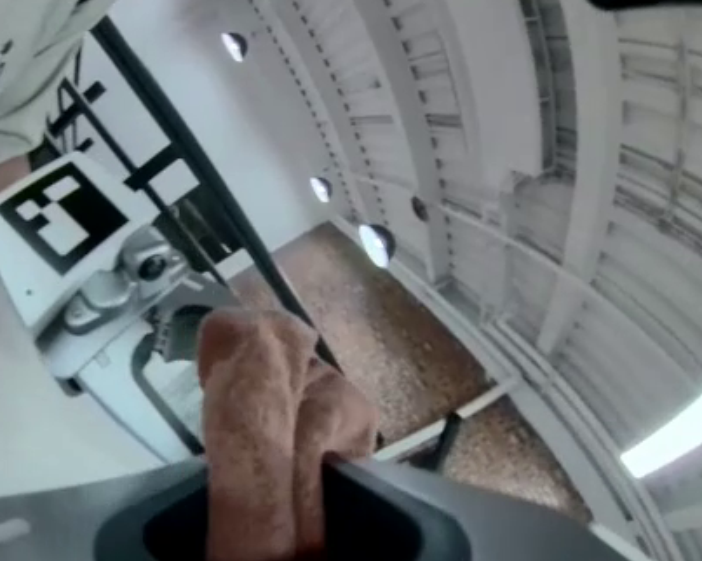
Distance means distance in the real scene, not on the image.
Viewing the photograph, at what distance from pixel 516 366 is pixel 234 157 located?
587.4 centimetres

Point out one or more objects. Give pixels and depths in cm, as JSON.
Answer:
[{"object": "cloth", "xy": [258, 432], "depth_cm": 6.8}]

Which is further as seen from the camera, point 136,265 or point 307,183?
point 307,183

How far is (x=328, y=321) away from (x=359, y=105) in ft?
10.87

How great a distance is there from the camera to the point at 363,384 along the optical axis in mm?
3153

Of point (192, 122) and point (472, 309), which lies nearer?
point (472, 309)

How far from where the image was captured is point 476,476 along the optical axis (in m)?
2.03

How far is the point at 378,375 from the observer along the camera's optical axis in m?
3.19

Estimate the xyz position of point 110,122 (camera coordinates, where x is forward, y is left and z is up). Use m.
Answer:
(2.624, 3.266, 2.534)

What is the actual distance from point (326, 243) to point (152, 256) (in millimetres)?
6030

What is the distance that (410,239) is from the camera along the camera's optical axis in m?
4.72

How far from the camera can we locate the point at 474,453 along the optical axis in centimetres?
219.6

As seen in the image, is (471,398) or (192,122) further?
(192,122)

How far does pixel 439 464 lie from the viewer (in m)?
0.66

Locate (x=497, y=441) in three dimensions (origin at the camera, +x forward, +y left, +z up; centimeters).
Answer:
(222.2, -151.4, -148.0)

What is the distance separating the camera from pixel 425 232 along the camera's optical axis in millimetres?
3472

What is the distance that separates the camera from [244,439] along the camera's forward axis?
2.56 inches

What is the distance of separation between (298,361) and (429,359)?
3373 mm
